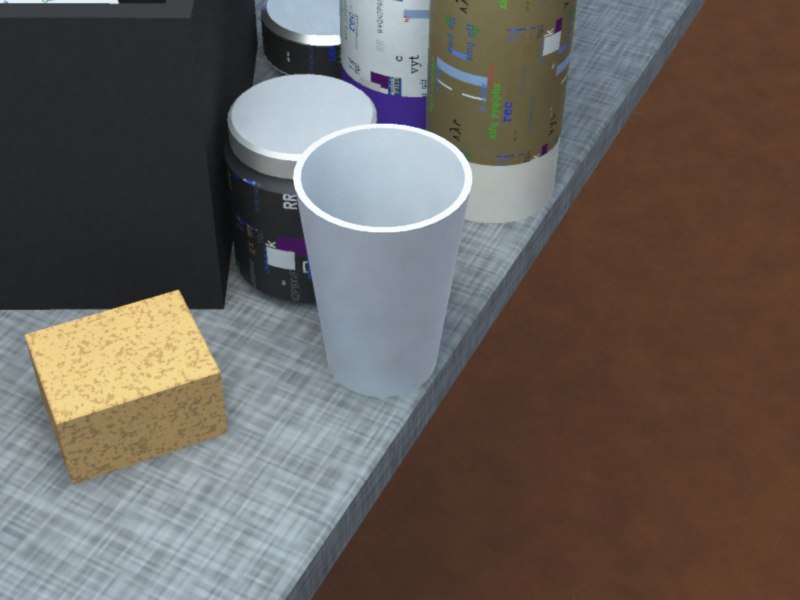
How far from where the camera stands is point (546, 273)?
6.642 feet

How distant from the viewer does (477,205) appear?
2.243 ft

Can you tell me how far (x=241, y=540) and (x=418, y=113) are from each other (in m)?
0.30

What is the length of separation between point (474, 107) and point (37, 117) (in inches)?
8.71

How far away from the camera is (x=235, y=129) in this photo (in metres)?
0.59

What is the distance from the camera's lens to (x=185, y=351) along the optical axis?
55.4 centimetres

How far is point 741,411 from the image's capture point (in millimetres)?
1806

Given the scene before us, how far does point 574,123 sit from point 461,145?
0.13 meters

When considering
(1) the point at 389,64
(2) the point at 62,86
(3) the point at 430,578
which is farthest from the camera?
(3) the point at 430,578

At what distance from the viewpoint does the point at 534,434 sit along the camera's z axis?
69.60 inches

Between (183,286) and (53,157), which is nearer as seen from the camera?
(53,157)

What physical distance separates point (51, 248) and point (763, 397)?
1424 mm

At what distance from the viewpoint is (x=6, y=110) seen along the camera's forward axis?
1.807 ft

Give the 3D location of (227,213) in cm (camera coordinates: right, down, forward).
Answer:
(-9.2, -4.6, 65.2)

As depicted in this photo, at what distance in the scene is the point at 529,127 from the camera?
0.65 metres

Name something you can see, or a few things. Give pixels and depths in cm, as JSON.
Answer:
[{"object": "cup", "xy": [380, 267], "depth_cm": 52.3}]

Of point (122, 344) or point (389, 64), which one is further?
point (389, 64)

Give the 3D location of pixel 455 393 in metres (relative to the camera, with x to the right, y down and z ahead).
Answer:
(0.083, 0.139, 1.825)
